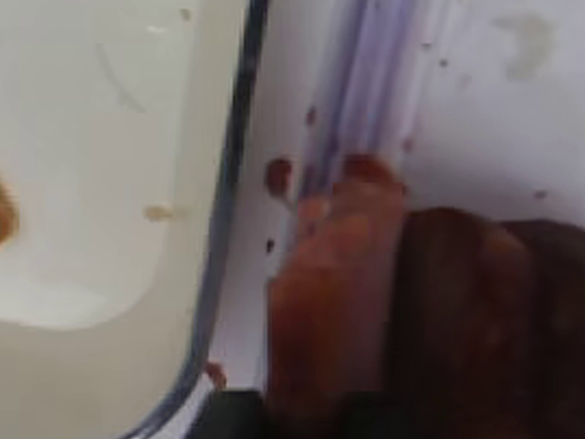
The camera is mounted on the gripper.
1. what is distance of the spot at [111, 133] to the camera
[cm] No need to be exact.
17
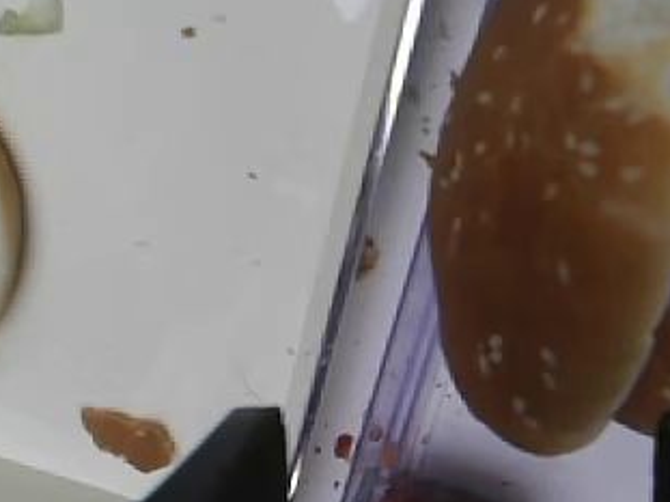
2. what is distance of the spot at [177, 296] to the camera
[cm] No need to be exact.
26
